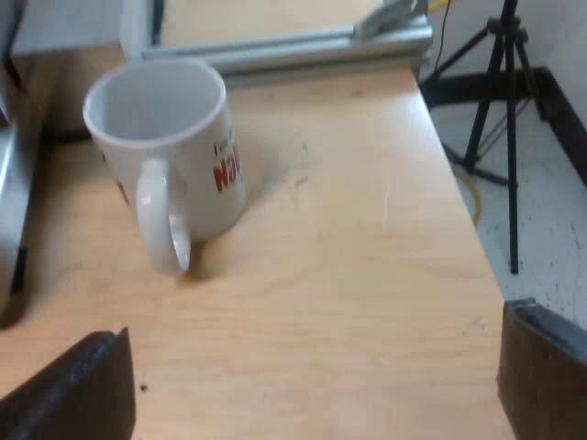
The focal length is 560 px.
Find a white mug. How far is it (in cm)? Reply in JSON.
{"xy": [170, 156], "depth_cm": 30.3}
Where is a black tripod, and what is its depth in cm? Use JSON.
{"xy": [512, 119], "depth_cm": 110.4}
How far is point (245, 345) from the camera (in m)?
0.322
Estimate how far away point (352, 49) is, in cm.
45.4
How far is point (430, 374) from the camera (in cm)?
30.5
